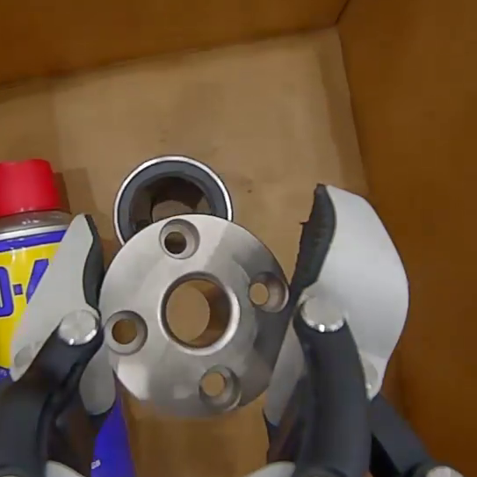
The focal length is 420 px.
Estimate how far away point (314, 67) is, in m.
0.243
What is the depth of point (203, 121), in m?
0.250
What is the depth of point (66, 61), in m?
0.239
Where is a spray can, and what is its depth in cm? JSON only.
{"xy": [10, 255], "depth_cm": 19.4}
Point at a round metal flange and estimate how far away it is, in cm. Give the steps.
Location: (214, 367)
Opposite edges: (194, 214), (194, 415)
Size in the image = 415 - 214 = 201 px
True size: about 5.4 cm
Depth = focal length * true size / size in the image = 420 * 5.4 / 201 = 11.3 cm
